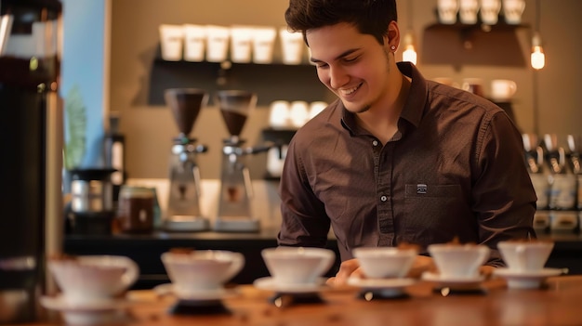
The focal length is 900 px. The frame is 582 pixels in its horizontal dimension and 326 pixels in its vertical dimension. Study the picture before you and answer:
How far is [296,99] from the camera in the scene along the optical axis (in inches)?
192

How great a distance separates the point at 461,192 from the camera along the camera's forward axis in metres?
2.34

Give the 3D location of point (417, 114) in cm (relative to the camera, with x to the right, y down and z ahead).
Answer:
(34, -13, 240)

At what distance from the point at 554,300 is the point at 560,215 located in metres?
2.99

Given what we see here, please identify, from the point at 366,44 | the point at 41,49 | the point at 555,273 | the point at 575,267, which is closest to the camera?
the point at 41,49

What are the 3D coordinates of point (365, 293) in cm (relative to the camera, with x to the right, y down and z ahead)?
(13, 23, 157)

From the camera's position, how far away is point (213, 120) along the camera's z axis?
4.87 metres

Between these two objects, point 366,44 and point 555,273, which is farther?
point 366,44

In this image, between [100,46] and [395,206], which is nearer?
[395,206]

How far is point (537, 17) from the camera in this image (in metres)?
5.09

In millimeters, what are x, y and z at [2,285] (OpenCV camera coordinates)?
(-421, 179, 1314)

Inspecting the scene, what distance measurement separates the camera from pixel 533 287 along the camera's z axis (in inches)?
67.1

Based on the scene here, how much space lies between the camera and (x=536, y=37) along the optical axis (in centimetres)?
436

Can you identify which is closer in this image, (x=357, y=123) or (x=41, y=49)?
(x=41, y=49)

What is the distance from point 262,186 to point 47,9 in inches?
134

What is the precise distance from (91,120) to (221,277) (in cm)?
346

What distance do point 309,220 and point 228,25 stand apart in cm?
249

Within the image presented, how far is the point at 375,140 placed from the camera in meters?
2.43

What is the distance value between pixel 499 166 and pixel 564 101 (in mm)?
3023

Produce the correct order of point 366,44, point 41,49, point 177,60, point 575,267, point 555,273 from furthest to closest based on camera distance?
point 177,60 > point 575,267 > point 366,44 > point 555,273 > point 41,49

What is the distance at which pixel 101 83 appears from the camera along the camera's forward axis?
15.5 feet

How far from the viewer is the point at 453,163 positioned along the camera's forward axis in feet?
7.75

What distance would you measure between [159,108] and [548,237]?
211 centimetres
